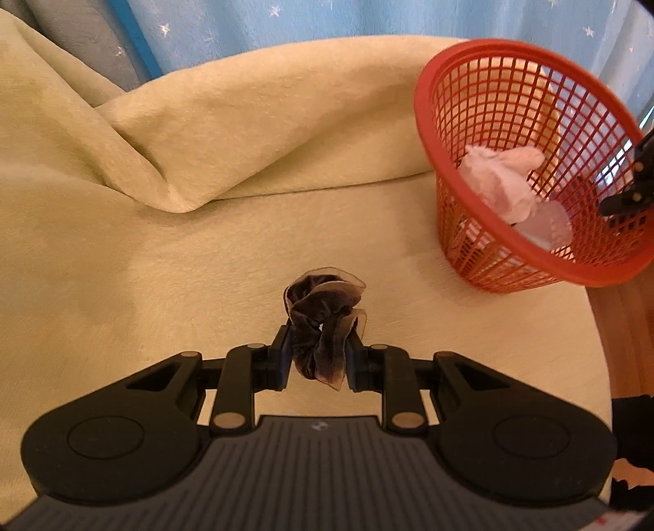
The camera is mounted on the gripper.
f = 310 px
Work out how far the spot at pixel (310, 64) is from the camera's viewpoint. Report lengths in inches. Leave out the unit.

9.1

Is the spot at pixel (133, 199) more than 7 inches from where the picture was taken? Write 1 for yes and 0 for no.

1

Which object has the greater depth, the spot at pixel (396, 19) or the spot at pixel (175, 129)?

spot at pixel (396, 19)

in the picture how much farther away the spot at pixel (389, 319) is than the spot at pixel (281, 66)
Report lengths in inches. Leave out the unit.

2.0

